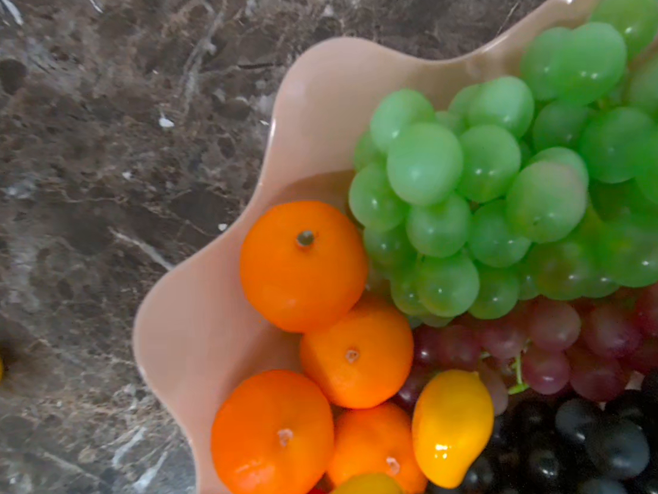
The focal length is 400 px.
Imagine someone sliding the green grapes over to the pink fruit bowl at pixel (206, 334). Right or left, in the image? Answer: Left.
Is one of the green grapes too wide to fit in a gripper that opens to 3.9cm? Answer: Nope.
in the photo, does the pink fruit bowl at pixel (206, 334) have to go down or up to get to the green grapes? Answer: Up.
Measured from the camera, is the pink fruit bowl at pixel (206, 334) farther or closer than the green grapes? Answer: Farther.
